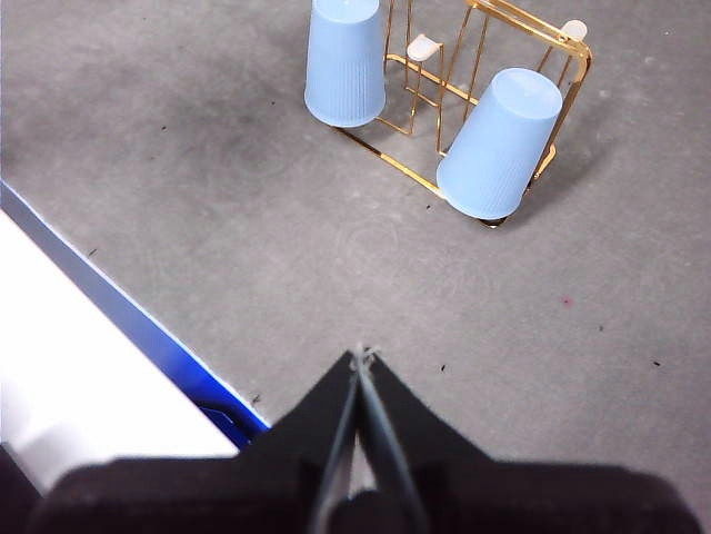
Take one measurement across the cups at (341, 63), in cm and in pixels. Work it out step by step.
True span ≈ 6.9 cm
Opposite edges: (307, 63), (383, 63)
Span in pixels = 383 − 307 = 76 px
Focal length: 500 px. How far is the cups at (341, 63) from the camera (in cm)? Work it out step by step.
Distance = focal length × true span ÷ span in pixels = 500 × 6.9 ÷ 76 = 45.4 cm
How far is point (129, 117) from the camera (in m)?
0.543
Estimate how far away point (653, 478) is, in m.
0.058
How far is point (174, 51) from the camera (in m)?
0.586
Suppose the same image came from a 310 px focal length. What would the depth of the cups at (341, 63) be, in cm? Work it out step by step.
Distance = focal length × true span ÷ span in pixels = 310 × 6.9 ÷ 76 = 28.1 cm
